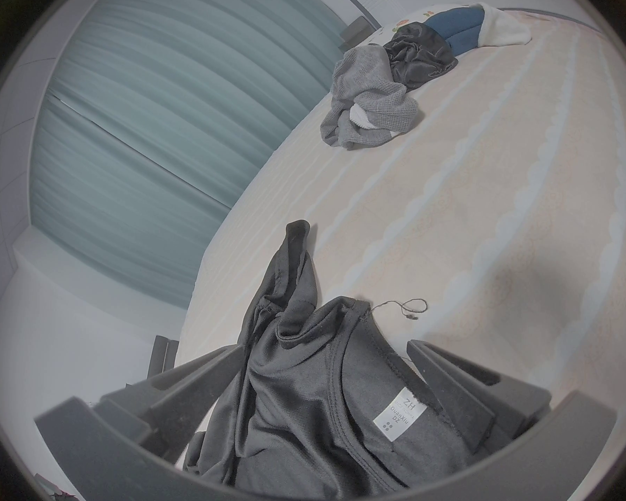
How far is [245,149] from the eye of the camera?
1.199 meters

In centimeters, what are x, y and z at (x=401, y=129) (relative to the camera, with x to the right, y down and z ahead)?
(11.6, -16.2, 20.0)

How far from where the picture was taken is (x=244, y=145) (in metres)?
1.179

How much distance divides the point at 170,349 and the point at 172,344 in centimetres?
8.2

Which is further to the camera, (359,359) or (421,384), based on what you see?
(359,359)

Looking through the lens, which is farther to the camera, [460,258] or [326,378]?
[326,378]

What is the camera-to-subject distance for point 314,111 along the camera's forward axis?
2.631 ft

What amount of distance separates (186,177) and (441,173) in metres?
1.609

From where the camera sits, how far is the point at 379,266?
0.150 m

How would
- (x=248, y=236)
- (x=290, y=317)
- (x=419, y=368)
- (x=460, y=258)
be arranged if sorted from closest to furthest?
(x=419, y=368), (x=460, y=258), (x=290, y=317), (x=248, y=236)

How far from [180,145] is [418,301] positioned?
5.308ft

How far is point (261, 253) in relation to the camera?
362 millimetres

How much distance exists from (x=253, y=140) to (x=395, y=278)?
1419mm

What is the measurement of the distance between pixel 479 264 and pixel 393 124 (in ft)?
0.684

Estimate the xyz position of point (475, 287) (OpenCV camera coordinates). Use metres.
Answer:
(0.102, 0.023, 0.087)

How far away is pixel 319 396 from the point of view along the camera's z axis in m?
0.124

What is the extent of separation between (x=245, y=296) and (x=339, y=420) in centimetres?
27.0

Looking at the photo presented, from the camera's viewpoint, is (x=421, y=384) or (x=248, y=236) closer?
(x=421, y=384)

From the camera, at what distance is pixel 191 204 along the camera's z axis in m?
1.331

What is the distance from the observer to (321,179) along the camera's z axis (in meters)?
0.313

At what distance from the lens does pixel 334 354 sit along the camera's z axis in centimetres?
13.6

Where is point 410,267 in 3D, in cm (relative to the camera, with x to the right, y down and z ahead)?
(7.5, 1.3, 12.8)

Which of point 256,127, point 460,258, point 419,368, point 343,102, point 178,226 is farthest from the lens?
point 178,226
